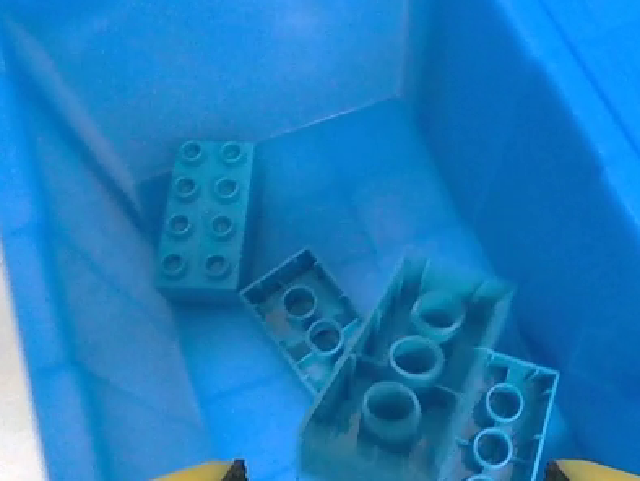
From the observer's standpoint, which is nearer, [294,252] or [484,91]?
[484,91]

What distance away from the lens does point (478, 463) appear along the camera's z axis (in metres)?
0.203

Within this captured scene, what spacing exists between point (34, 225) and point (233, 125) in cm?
11.9

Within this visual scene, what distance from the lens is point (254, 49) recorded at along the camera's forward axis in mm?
231

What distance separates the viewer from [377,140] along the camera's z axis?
0.278 m

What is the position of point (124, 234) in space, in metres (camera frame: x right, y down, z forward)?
(-0.069, -0.002, 0.234)

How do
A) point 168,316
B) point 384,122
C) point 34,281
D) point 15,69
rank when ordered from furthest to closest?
point 384,122 > point 168,316 > point 15,69 > point 34,281

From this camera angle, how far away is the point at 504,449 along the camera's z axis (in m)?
0.203

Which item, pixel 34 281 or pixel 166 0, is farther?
pixel 166 0

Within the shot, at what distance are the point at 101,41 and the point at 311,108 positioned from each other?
89 mm

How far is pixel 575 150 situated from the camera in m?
0.160

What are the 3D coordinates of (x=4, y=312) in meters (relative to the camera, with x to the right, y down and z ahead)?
(-0.125, 0.029, 0.266)

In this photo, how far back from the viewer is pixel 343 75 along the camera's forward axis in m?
0.258

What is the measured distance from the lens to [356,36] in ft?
0.790

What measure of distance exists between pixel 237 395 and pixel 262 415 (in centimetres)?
1.2

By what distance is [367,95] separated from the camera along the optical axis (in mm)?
274

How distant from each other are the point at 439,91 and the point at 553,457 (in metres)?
0.140

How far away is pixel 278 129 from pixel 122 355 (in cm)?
12.8

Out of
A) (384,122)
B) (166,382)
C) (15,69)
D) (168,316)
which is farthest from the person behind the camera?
(384,122)

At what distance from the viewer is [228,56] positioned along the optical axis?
23.0cm

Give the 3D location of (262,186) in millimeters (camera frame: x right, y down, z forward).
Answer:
(-24, -23, 272)

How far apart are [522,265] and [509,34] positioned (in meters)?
0.082
